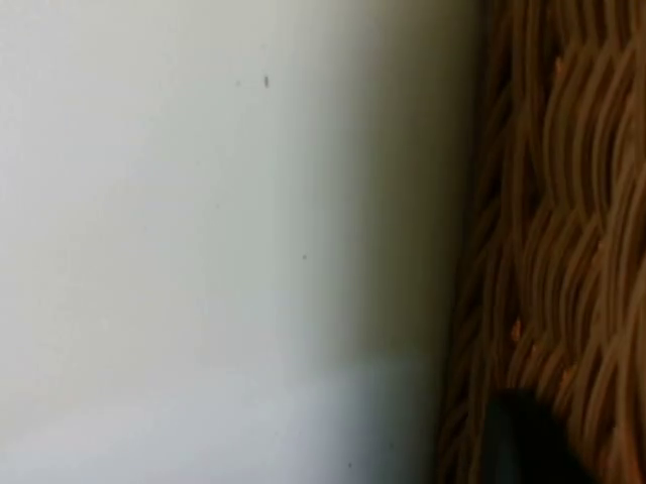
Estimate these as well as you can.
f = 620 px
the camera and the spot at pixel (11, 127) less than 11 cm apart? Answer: yep
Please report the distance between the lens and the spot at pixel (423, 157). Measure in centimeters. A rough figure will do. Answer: The camera is 13 cm from the spot at pixel (423, 157).
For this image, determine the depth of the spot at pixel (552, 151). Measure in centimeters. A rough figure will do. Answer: It's roughly 10 cm from the lens.
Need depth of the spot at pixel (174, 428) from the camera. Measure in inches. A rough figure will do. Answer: Approximately 5 in.
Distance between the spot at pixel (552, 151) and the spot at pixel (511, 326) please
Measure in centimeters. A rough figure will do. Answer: About 3 cm.
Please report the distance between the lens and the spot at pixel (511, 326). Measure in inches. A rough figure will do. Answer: 5 in.
